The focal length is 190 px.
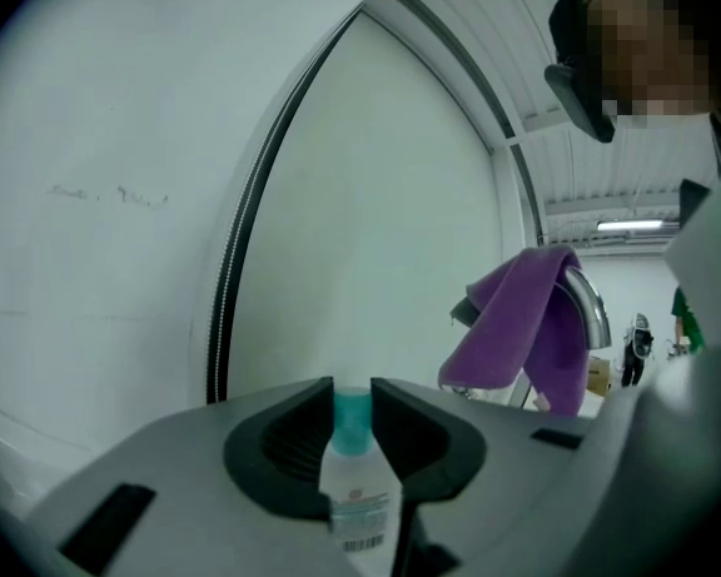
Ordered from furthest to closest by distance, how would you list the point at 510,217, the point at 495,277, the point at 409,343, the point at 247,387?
the point at 510,217 > the point at 409,343 > the point at 247,387 > the point at 495,277

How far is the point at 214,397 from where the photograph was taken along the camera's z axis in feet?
0.78

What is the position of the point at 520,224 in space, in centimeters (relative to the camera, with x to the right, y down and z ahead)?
(122.6, -48.3, 116.7)

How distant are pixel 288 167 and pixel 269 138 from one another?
69 mm

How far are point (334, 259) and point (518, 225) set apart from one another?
1.56 m

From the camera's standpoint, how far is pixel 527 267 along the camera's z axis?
127 millimetres

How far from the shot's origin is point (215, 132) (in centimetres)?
9.8

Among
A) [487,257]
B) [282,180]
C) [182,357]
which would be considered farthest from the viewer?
[487,257]

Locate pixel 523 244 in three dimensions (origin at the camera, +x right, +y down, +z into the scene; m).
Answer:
(1.228, -0.324, 1.154)

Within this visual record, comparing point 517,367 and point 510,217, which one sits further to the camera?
point 510,217

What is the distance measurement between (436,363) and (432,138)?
0.90 m

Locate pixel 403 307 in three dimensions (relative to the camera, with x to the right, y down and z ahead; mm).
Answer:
(116, 51, 500)

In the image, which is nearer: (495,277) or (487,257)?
(495,277)

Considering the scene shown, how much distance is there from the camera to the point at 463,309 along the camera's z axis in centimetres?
20.3

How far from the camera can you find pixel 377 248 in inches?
17.33

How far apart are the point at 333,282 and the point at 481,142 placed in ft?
6.16

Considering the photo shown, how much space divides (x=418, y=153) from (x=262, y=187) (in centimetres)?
56.3

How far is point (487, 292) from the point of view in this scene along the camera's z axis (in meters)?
0.18

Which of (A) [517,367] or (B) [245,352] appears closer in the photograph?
(A) [517,367]

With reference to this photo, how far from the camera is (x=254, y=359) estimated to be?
275mm

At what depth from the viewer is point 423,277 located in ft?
1.83

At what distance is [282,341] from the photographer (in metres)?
0.30

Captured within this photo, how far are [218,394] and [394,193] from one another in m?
0.60
